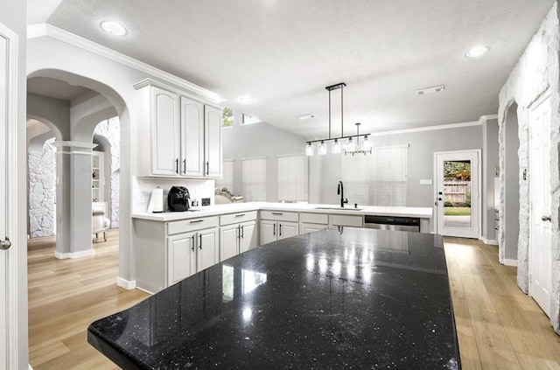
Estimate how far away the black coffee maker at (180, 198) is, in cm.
335.7
